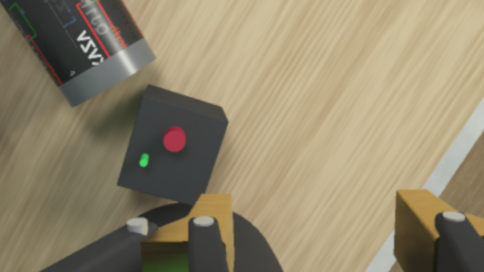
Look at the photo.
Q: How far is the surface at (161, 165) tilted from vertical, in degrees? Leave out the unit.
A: 90
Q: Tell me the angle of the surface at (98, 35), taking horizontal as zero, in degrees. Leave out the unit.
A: 22
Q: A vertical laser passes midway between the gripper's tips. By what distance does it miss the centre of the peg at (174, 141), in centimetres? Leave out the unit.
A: 4
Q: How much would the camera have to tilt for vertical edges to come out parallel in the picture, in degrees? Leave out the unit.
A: 75
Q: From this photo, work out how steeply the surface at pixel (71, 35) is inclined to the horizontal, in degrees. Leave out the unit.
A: 1
